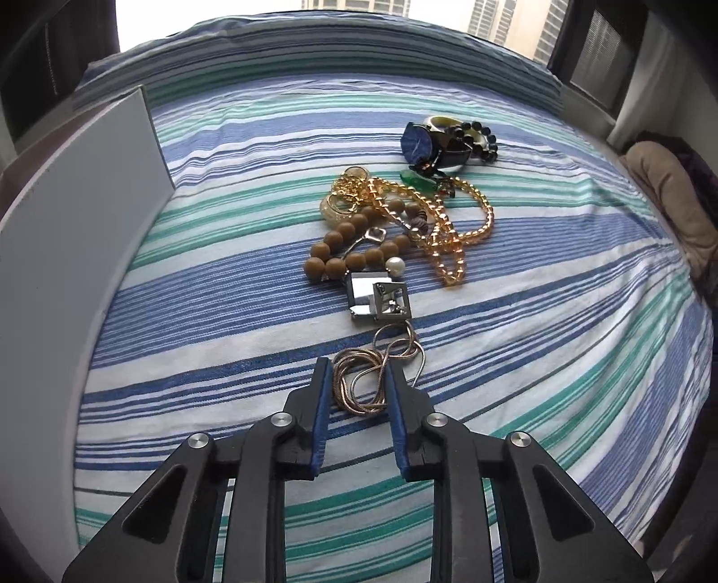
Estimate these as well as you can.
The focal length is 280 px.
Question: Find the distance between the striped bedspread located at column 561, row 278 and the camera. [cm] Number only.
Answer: 17.8

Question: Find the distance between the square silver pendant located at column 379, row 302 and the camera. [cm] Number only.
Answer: 13.9

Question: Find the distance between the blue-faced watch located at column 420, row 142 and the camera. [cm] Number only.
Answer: 20.7

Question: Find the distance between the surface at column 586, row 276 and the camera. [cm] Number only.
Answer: 18.5

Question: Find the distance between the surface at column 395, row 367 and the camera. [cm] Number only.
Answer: 11.2

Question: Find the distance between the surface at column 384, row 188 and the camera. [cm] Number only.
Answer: 19.7

